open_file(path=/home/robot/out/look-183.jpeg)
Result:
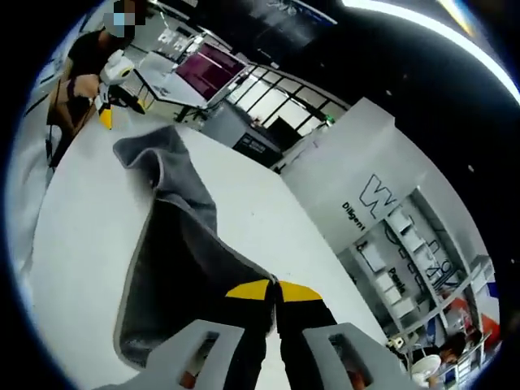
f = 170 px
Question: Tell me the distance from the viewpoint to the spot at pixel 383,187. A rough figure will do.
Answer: About 2.2 meters.

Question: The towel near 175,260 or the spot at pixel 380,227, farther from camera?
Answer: The spot at pixel 380,227.

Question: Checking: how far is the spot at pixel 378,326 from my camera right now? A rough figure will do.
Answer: About 0.7 meters.

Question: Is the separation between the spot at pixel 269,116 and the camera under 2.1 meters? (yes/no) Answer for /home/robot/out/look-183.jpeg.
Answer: No.

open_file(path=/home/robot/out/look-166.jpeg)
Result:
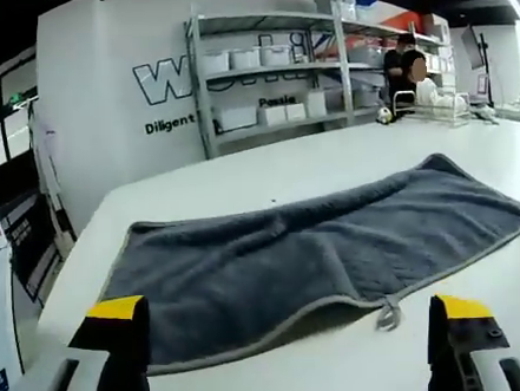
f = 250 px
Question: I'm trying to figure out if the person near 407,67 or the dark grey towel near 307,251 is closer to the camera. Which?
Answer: The dark grey towel.

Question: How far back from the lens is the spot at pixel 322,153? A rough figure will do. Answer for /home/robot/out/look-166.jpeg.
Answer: About 0.8 meters.

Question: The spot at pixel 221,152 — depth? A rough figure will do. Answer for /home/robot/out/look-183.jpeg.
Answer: About 0.8 meters.

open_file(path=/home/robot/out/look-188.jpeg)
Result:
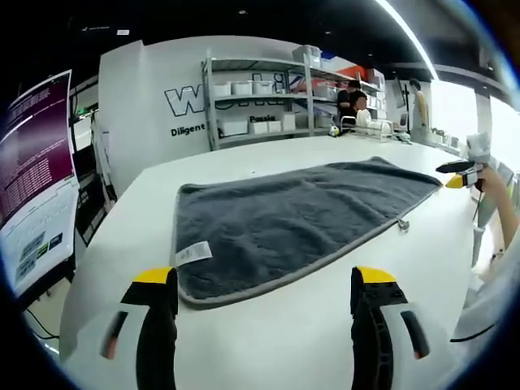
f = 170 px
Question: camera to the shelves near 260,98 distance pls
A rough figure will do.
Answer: About 2.3 meters.

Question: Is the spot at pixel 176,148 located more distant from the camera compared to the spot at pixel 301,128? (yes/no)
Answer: No.

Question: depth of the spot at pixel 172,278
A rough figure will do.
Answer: About 0.1 meters.

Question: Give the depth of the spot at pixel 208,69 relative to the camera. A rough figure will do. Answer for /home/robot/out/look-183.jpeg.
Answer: About 0.5 meters.

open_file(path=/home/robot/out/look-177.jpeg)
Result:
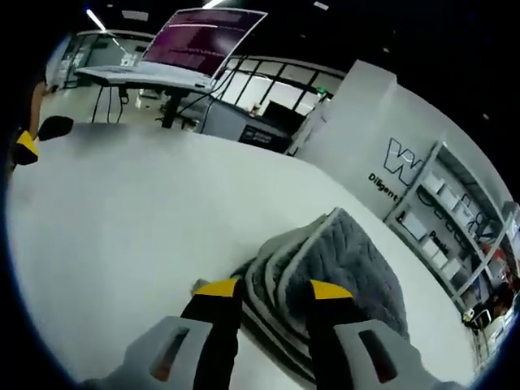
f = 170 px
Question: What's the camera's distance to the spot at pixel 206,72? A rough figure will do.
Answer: About 0.3 meters.

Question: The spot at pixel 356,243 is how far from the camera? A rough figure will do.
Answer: About 0.2 meters.

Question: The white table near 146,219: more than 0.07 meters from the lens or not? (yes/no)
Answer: Yes.

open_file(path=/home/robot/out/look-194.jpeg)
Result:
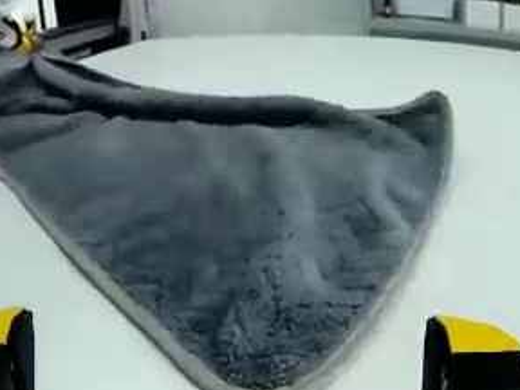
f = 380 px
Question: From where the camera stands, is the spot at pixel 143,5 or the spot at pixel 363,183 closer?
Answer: The spot at pixel 363,183.

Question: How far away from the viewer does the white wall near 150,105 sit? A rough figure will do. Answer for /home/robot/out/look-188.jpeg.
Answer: About 1.9 meters.

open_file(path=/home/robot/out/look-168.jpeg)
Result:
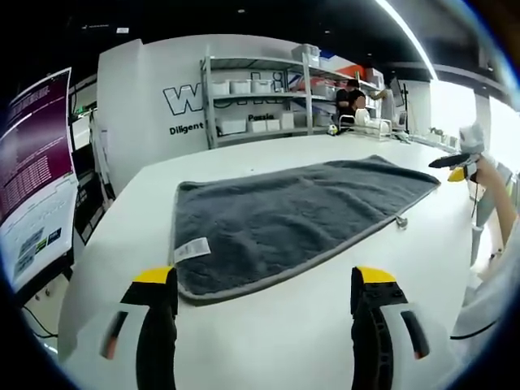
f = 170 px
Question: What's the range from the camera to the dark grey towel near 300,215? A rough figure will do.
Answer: About 0.3 meters.

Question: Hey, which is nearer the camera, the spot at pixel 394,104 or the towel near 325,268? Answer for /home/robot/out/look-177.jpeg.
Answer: The towel near 325,268.

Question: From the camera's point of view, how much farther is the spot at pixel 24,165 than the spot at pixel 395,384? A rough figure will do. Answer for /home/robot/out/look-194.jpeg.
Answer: About 0.2 meters.

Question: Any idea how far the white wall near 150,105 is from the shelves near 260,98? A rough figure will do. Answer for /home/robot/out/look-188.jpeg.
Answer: About 1.7 meters.

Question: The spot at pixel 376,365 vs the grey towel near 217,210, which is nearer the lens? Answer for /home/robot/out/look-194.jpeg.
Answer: The spot at pixel 376,365.

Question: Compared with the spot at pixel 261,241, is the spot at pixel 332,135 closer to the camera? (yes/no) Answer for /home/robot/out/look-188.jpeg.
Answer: No.

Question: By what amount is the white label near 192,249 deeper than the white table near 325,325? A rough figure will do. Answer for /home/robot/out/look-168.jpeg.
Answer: About 0.1 meters.

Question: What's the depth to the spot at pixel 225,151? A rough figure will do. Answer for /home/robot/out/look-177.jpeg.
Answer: About 0.4 meters.

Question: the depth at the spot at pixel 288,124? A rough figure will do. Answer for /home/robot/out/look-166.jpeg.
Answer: About 2.4 meters.

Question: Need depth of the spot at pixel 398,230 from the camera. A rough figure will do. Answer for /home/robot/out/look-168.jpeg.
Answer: About 0.2 meters.

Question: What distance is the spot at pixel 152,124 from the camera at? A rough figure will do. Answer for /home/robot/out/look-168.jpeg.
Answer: About 2.0 meters.

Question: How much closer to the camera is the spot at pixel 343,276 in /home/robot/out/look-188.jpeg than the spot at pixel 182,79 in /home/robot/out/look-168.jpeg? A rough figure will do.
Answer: 1.8 meters.

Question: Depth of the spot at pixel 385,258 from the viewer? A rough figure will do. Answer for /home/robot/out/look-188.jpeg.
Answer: About 0.2 meters.

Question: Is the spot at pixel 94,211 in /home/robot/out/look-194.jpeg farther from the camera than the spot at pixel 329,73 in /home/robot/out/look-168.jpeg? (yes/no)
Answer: No.

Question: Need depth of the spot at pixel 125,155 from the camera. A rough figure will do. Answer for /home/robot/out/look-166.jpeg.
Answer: About 2.3 meters.

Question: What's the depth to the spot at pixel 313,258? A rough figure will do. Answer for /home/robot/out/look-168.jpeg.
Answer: About 0.2 meters.

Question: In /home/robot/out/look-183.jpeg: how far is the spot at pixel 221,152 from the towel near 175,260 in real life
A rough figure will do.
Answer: About 0.6 meters.

